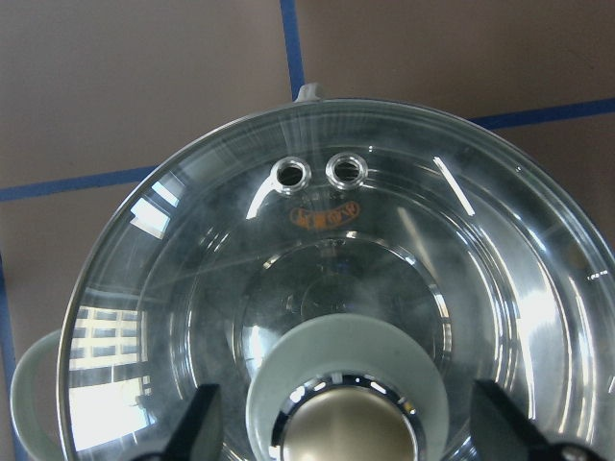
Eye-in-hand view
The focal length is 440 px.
[request] Please tell me whether the spot at (x=229, y=136) or the spot at (x=361, y=406) is farther from the camera.
[reply] The spot at (x=229, y=136)
[request] Check whether the distance from the camera to the spot at (x=455, y=72) exceeds 9.3 inches.
[reply] Yes
[request] Is it the spot at (x=293, y=416) or the spot at (x=559, y=33) that's closer to the camera?
[reply] The spot at (x=293, y=416)
[request] Is the spot at (x=379, y=351) more than 10 inches from where the picture was taken?
[reply] No
[request] In this image, is the spot at (x=65, y=40) over 6 inches away from the camera?
[reply] Yes
[request] How far are the spot at (x=65, y=40) and the spot at (x=379, y=351) from each other? In inches, please.
[reply] 13.0 inches
[request] If you stretched a string from the spot at (x=455, y=72) straight to the spot at (x=229, y=136), how long would it be? In inches, please.
[reply] 7.7 inches
